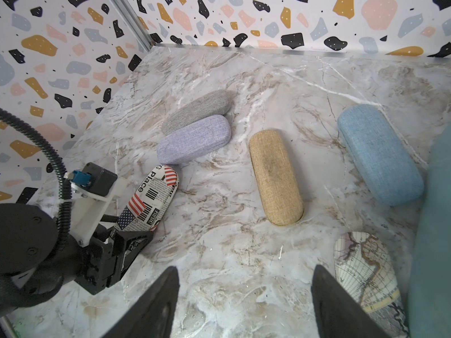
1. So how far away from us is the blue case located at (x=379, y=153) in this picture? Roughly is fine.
26 cm.
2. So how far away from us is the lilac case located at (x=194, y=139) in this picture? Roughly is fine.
38 cm.
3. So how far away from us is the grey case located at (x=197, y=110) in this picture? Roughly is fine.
40 cm.
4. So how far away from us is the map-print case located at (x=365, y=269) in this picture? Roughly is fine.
21 cm.
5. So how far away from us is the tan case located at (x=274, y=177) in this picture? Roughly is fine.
29 cm.
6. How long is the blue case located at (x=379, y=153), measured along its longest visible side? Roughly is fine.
15 cm.
